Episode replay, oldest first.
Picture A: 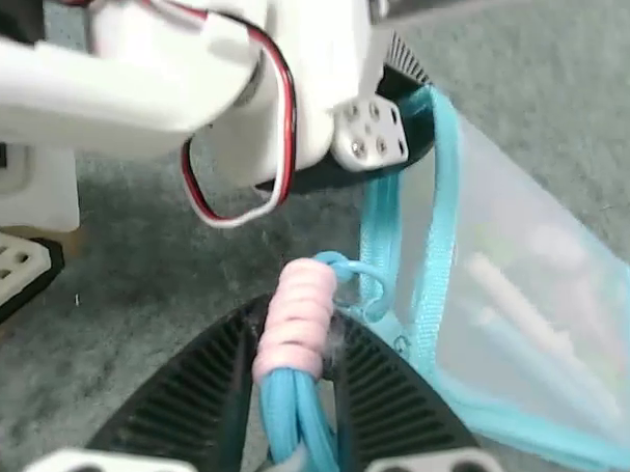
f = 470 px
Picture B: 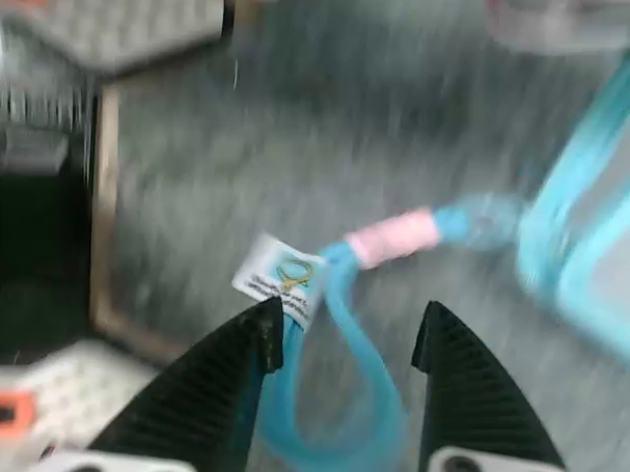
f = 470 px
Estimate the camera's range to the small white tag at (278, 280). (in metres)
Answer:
around 0.218 meters
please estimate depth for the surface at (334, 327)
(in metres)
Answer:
around 0.227 meters
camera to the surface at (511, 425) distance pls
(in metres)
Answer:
around 0.085 meters
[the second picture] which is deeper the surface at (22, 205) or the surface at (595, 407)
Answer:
the surface at (595, 407)
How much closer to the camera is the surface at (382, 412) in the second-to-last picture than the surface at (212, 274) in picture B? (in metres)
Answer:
0.121 meters
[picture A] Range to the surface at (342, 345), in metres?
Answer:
around 0.115 meters
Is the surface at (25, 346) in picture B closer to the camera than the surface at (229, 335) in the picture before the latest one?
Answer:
no
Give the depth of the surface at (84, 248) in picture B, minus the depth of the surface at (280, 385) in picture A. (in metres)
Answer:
0.094 meters
